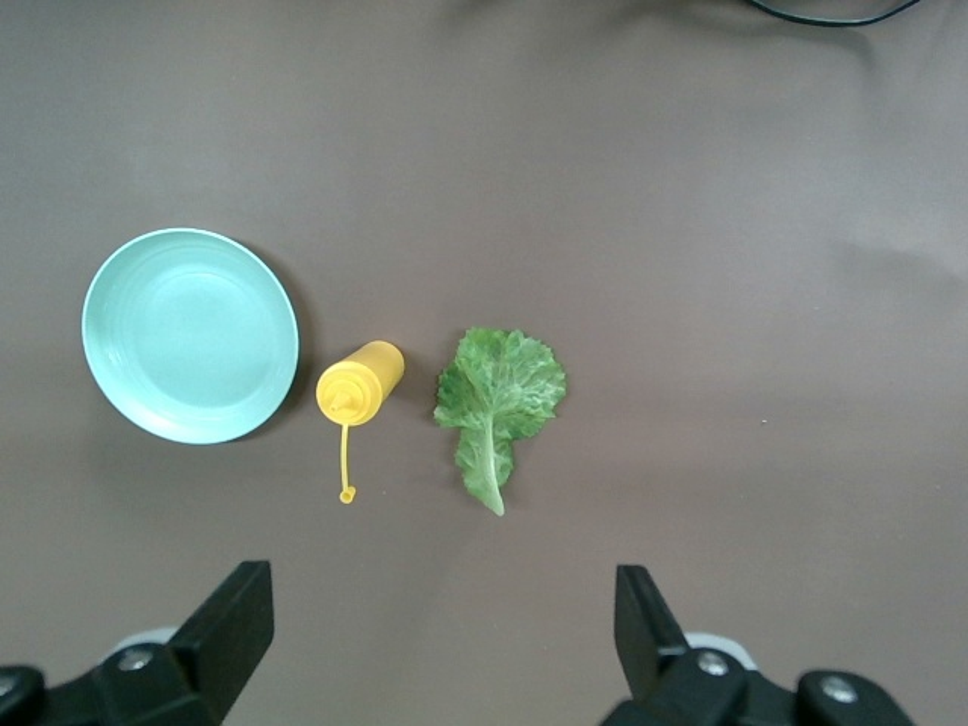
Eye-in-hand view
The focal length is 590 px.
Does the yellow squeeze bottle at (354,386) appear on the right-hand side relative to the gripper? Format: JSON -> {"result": false}
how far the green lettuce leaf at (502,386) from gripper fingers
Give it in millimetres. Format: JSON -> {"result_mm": 384}
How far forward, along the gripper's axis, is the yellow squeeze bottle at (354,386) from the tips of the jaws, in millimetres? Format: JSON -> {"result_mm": 254}
